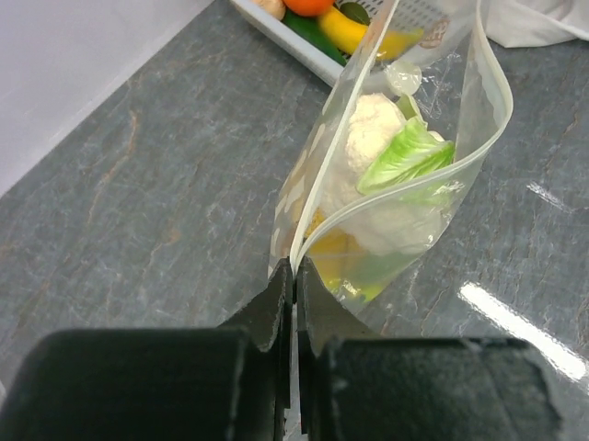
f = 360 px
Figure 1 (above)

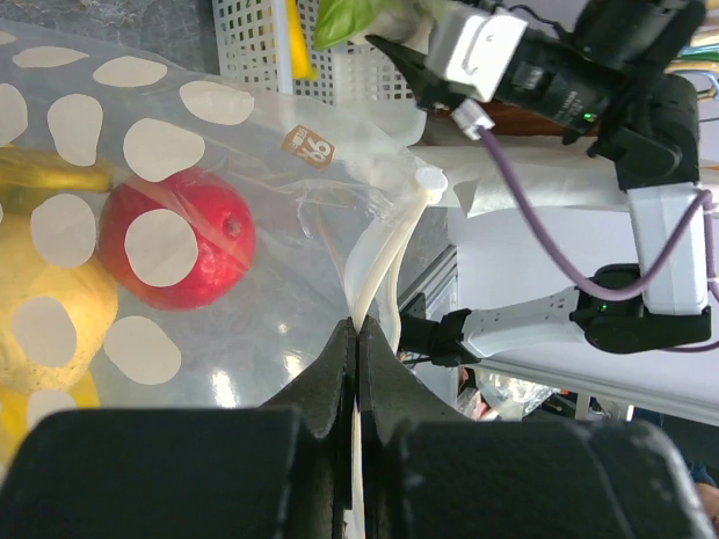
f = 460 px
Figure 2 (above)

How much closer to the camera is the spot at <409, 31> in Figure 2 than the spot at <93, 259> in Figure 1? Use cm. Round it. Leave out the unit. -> 6
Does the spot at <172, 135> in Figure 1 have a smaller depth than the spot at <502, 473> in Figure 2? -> No.
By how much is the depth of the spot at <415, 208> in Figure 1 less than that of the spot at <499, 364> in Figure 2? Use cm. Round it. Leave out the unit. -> 91
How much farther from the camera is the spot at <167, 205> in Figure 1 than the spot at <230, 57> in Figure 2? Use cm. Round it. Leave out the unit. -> 8
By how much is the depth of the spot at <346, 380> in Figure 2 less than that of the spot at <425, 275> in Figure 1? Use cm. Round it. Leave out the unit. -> 27
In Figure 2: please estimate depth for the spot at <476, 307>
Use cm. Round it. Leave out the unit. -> 108
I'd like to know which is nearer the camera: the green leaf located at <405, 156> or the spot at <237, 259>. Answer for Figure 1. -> green leaf located at <405, 156>
